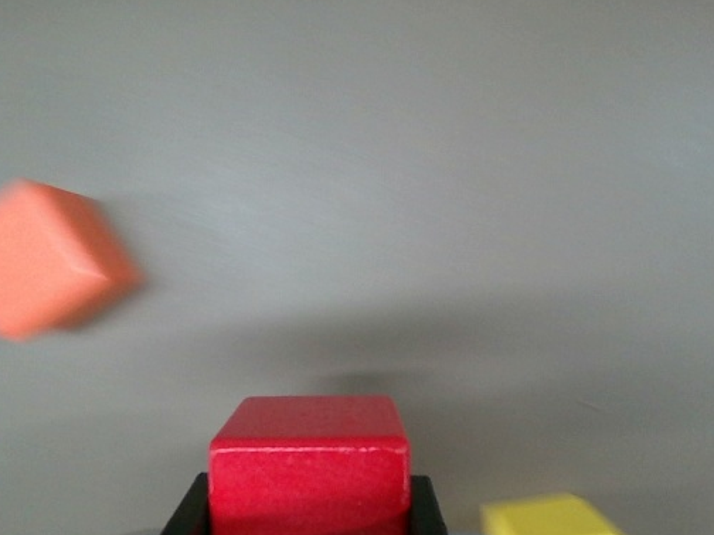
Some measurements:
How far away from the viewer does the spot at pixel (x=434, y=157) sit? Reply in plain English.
The estimated depth of the spot at pixel (x=434, y=157) from the camera is 0.285 m.
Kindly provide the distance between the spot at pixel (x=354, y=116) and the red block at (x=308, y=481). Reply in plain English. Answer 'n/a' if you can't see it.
From the spot at pixel (x=354, y=116) to the red block at (x=308, y=481) it is 0.199 m.
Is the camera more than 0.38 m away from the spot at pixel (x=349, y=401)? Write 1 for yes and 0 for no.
0
